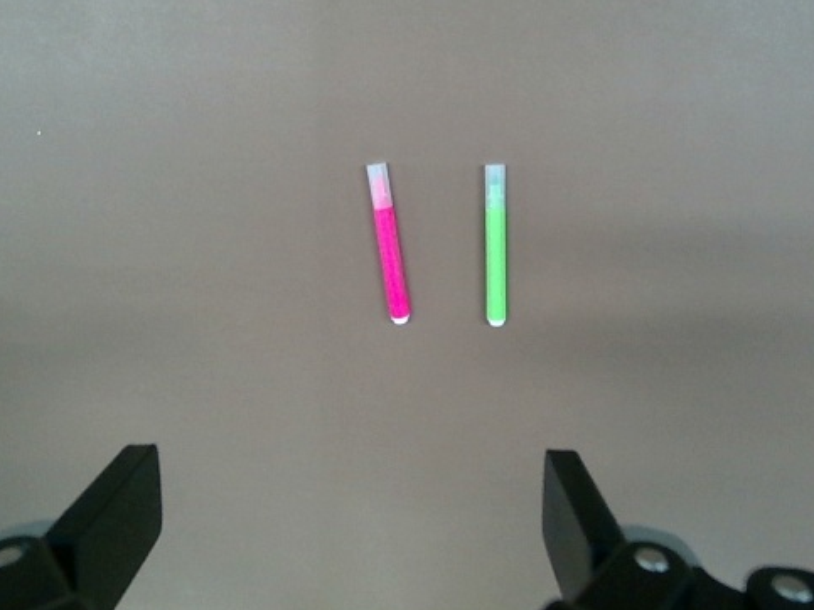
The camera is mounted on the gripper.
How should I move, left or right, to get my gripper in line with the green pen seen at <492, 171>? right
Distance from the end of the fingers to the pink pen seen at <391, 267>, please. Use m. No need to be exact. Digits only. 0.36
Given the gripper's current pointing direction, how far ahead of the fingertips is the green pen seen at <492, 171>, in m? No need to be exact. Digits only. 0.36
